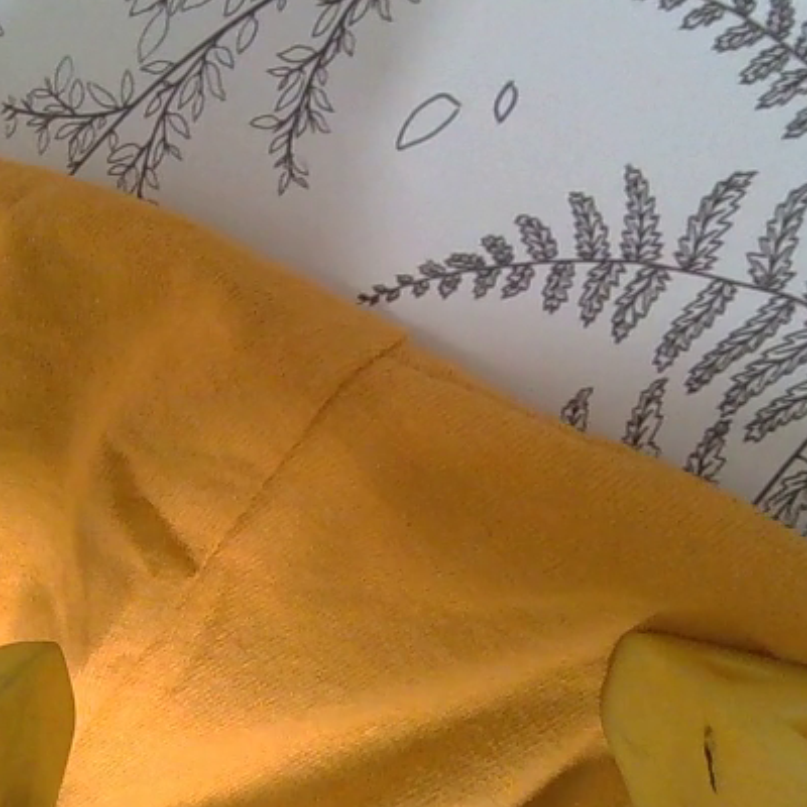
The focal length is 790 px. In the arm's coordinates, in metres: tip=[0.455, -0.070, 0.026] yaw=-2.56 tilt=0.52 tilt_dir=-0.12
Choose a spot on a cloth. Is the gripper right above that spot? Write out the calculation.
Cloth: pixel (7, 406)
Going straight down, the gripper lands at: (363, 658)
Offset right in the picture ≈ -0.053 m
Offset up in the picture ≈ 0.030 m
Picture right, in the arm's axes = (cos(yaw), sin(yaw)) = (cos(-2.56), sin(-2.56)) = (-0.836, -0.549)
Picture up, in the arm's axes = (-sin(yaw), cos(yaw)) = (0.549, -0.836)
Move = offset right · picture right + offset up · picture up = -0.053 · (-0.836, -0.549) + 0.030 · (0.549, -0.836) = (0.061, 0.004) m
New position = tip + move = (0.455, -0.070) + (0.061, 0.004) = (0.516, -0.066) m
Length of the move = √(0.061² + 0.004²) = 0.061 m
Lined up (within 0.02 m)? 0.061 ≥ 0.02, so no
